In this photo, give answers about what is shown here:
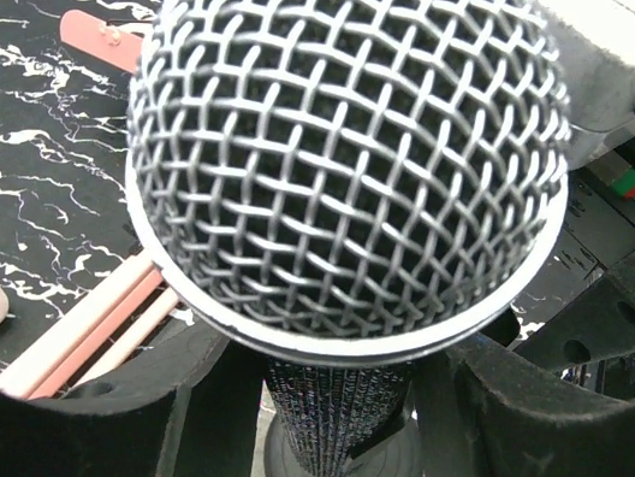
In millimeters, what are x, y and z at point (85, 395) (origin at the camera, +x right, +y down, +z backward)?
(-31, 21, -72)

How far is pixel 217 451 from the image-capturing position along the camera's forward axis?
93 millimetres

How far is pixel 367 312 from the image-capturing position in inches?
2.64

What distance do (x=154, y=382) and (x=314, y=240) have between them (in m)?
0.04

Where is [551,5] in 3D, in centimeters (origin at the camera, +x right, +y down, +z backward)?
(3.4, -3.4, -7.2)

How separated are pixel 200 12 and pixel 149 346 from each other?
36.1 cm

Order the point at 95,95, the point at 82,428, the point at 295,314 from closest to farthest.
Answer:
the point at 82,428 → the point at 295,314 → the point at 95,95

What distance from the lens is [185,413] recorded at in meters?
0.07

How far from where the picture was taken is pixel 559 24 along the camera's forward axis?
7.2 cm

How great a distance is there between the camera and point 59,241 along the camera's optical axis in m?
0.43

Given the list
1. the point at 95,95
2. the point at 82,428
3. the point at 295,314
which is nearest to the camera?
the point at 82,428

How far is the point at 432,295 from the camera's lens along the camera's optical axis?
0.218 ft

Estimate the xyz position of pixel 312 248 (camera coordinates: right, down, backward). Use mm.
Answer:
(-1, 1, -63)

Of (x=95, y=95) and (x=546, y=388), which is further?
(x=95, y=95)

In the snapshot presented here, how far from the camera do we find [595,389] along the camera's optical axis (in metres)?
0.41

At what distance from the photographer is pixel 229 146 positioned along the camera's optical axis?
0.06 m

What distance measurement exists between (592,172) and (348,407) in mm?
81

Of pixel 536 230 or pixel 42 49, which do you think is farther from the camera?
pixel 42 49

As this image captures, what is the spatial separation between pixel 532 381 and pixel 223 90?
0.06m

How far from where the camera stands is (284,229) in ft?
0.20

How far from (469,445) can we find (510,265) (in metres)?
0.03

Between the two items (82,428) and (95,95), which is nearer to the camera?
(82,428)
